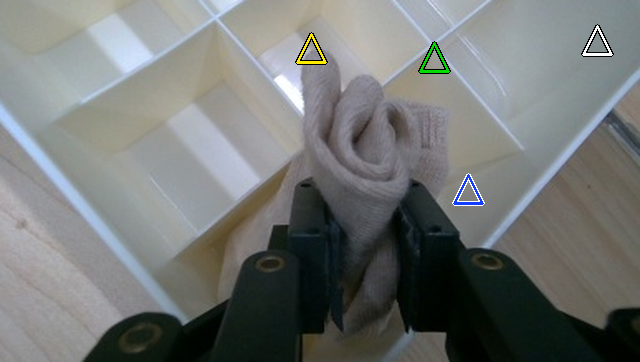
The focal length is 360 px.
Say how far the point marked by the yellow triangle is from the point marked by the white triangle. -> 13.1 centimetres
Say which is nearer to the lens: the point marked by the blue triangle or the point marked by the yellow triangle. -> The point marked by the blue triangle
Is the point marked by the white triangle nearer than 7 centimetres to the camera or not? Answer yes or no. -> No
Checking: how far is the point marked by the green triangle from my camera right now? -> 15.1 centimetres
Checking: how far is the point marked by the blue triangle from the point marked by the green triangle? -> 5.9 centimetres
